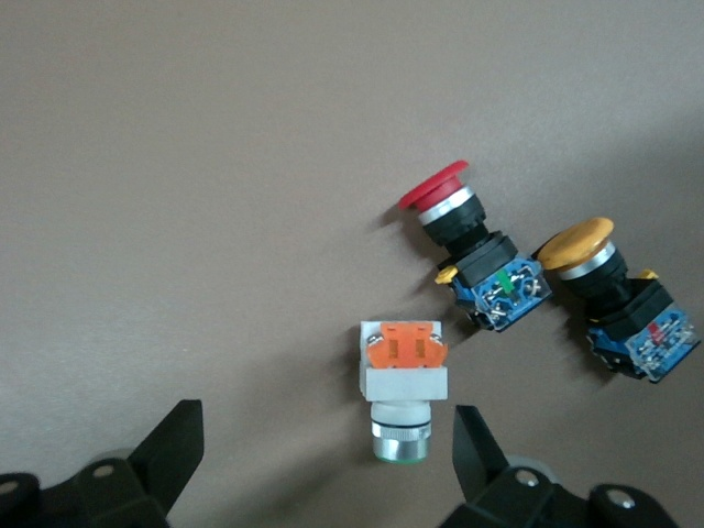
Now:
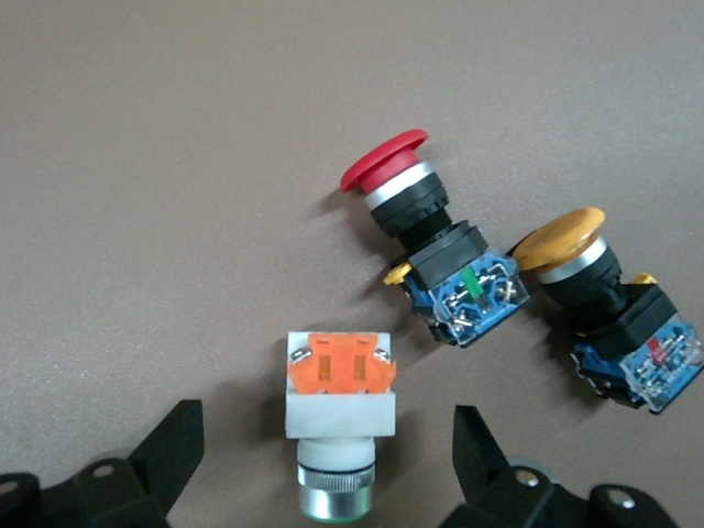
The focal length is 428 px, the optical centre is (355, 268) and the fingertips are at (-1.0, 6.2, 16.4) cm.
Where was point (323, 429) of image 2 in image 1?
[393, 394]
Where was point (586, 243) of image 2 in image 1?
[598, 248]
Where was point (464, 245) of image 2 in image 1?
[499, 252]
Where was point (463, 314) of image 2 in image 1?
[498, 306]
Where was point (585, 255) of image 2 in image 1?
[597, 258]
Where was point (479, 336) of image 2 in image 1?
[511, 322]
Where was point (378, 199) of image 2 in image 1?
[430, 217]
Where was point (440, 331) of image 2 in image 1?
[479, 319]
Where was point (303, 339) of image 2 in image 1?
[375, 327]
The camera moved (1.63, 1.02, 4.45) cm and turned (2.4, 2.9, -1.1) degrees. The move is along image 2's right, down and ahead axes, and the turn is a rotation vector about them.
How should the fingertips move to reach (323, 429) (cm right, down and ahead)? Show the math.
Match in image 1: (393, 394)
Lens distortion: small
Without the rotation = (393, 394) rotated by (-2.4, -2.9, 1.1) degrees = (369, 414)
Parallax in x = 369 - 323 = 46 px
Pixels from centre = 369 - 355 = 14 px
Depth = (focal length * move right - pixels from centre * move ahead) / parallax = (428 * 1.63 - 14 * 4.45) / 46 = (697.64 - 62.3) / 46 = 635.34 / 46 = 13.8 cm
Right of the camera = (x - centre x) * depth / focal length = (323 - 355) * 13.8 / 428 = -1.0 cm
Down from the camera = (y - centre y) * depth / focal length = (429 - 268) * 13.8 / 428 = 5.2 cm
Offset = (right, down, depth) - fingertips = (-1.0, 5.2, 13.8) - (-1.0, 6.2, 16.4) = (0.0, -1.0, -2.6) cm
Would the fingertips close on that exact spot? maybe
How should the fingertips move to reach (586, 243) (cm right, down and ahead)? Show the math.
Match in image 1: (598, 248)
Lens distortion: small
Without the rotation = (598, 248) rotated by (-2.4, -2.9, 1.1) degrees = (570, 271)
Parallax in y = 271 - 243 = 28 px
Pixels from centre = 271 - 268 = 3 px
Depth = (focal length * move down - pixels from centre * move ahead) / parallax = (428 * 1.02 - 3 * 4.45) / 28 = (436.56 - 13.35) / 28 = 423.21 / 28 = 15.1 cm
Right of the camera = (x - centre x) * depth / focal length = (586 - 355) * 15.1 / 428 = 8.1 cm
Down from the camera = (y - centre y) * depth / focal length = (243 - 268) * 15.1 / 428 = -0.9 cm
Offset = (right, down, depth) - fingertips = (8.1, -0.9, 15.1) - (-1.0, 6.2, 16.4) = (9.1, -7.1, -1.3) cm
Would the fingertips close on that exact spot? no
